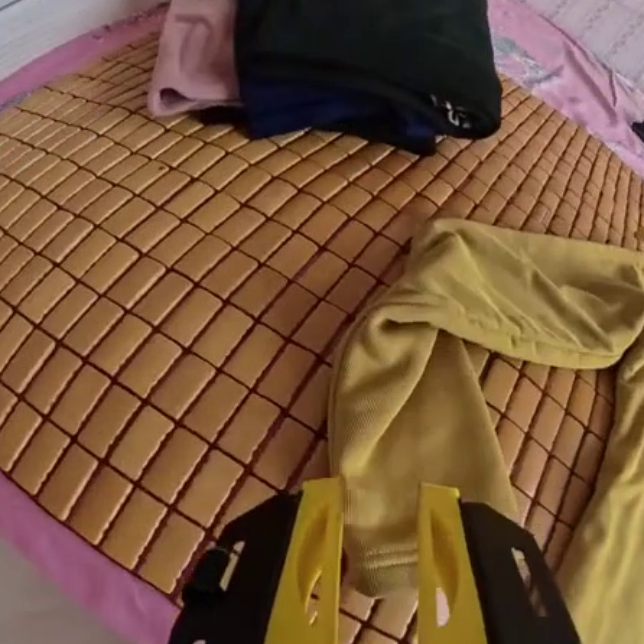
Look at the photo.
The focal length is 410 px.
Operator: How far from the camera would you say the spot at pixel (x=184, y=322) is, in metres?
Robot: Depth: 0.317 metres.
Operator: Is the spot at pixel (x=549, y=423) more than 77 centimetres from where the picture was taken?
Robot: No
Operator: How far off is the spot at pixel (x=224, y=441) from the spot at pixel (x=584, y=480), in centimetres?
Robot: roughly 31.5 centimetres
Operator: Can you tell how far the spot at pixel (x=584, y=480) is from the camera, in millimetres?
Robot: Roughly 302 millimetres from the viewpoint.
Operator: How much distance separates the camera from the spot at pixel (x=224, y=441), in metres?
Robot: Its depth is about 0.271 metres.
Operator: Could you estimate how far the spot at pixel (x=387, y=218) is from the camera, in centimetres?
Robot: It's roughly 42.1 centimetres from the lens.
